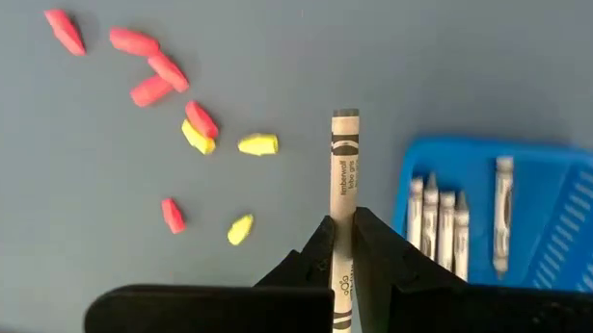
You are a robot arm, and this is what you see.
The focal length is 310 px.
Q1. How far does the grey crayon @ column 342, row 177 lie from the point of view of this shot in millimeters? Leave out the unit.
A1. 96

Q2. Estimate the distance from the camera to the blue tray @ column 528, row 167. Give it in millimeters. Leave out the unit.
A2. 179

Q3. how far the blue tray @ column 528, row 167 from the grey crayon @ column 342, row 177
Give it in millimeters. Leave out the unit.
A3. 147

